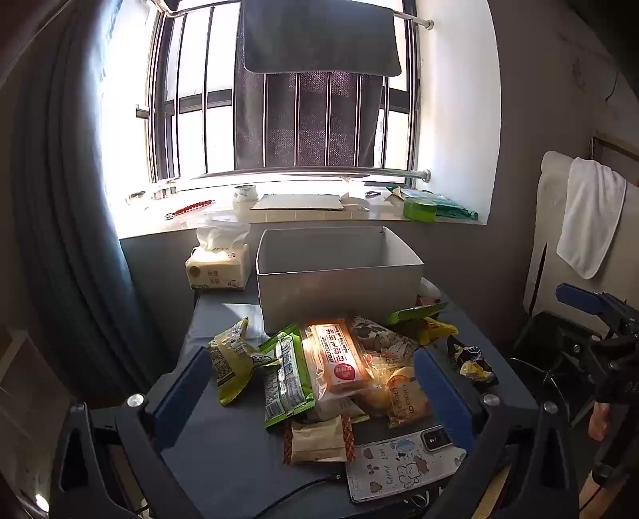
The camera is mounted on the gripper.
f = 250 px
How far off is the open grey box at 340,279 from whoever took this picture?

38.7 cm.

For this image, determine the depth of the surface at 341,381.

26.8 cm.

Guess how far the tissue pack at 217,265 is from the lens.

49.5 cm.

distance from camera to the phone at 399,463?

20.8 cm.

